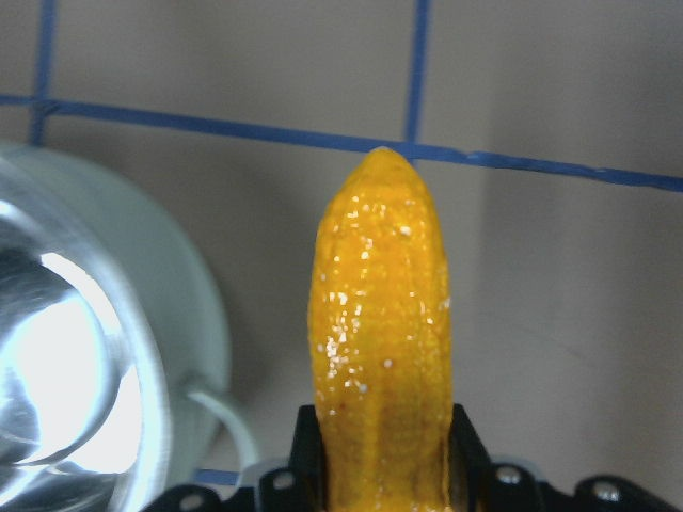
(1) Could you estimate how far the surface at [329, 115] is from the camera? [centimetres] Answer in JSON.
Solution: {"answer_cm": 32.4}
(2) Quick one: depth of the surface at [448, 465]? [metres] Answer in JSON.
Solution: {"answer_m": 0.148}
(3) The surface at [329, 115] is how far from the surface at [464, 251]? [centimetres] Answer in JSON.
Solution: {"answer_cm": 12.7}
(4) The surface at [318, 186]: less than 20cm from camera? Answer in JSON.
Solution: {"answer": false}
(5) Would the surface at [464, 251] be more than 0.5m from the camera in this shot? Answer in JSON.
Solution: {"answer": false}
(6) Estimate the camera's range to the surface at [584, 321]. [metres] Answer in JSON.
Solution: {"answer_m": 0.337}
